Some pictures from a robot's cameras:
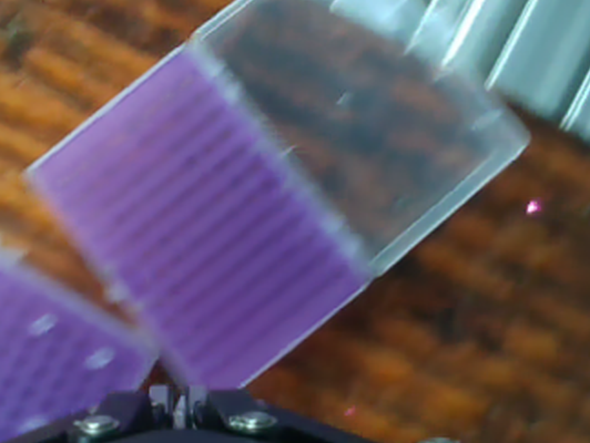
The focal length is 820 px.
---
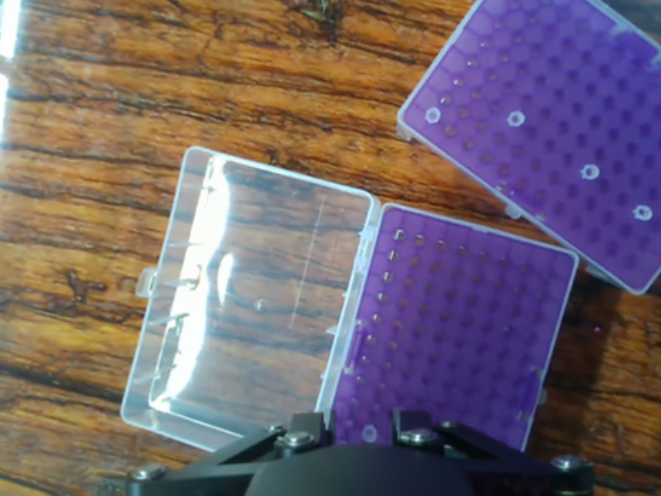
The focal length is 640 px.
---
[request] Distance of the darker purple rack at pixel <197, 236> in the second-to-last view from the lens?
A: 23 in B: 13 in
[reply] B: 13 in
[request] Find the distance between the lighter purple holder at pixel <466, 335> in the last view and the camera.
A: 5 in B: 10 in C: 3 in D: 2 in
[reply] B: 10 in
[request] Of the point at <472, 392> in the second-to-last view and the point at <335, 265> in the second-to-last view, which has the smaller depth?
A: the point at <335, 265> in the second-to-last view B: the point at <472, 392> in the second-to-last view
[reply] A: the point at <335, 265> in the second-to-last view
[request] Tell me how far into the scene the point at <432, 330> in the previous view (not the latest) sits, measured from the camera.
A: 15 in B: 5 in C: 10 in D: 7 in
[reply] A: 15 in
